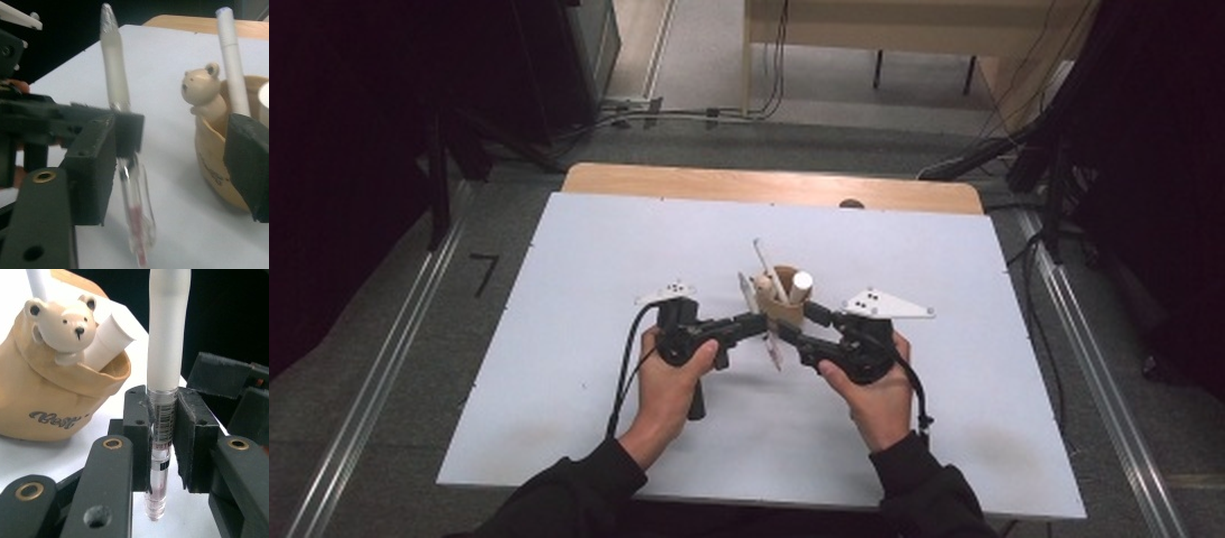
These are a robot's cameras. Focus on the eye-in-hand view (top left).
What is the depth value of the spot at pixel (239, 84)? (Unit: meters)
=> 0.170
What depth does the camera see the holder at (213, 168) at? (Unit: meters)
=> 0.174
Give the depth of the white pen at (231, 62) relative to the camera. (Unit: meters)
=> 0.172
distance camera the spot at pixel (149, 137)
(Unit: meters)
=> 0.278
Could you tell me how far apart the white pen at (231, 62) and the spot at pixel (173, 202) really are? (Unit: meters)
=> 0.125
